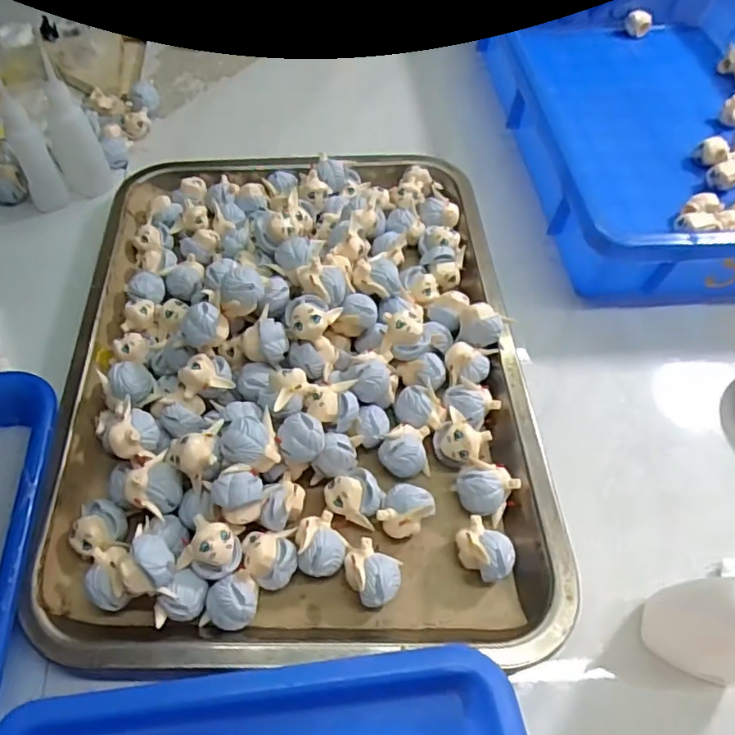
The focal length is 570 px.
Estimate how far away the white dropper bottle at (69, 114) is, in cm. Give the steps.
Edges: (41, 45), (109, 190)
Physical size ≈ 12.1 cm
Apparent size = √((109 − 41)² + (190 − 45)²) = 160 px
Depth = focal length × physical size / apparent size = 570 × 12.1 / 160 = 43.1 cm
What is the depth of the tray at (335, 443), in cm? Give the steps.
Edges: (28, 561), (577, 561)
Physical size ≈ 32.7 cm
Apparent size = 577 − 28 = 549 px
Depth = focal length × physical size / apparent size = 570 × 32.7 / 549 = 34.0 cm
